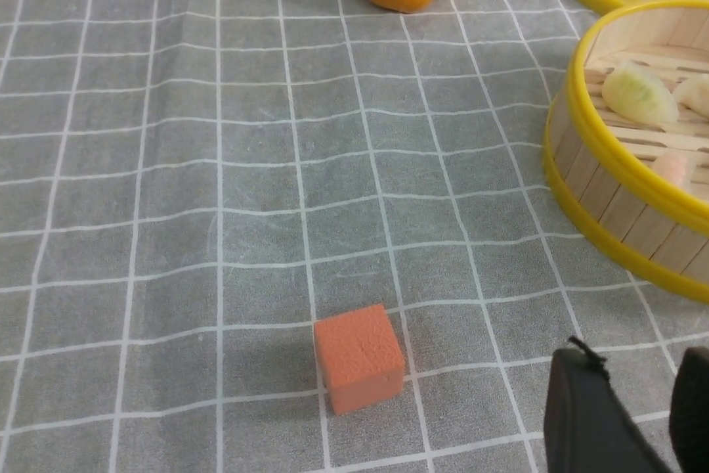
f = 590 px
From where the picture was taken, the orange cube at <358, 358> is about 27 centimetres away.
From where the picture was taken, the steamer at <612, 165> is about 33 centimetres away.
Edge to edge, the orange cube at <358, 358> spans 4 centimetres.
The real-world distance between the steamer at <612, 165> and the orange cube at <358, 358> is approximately 18 centimetres.
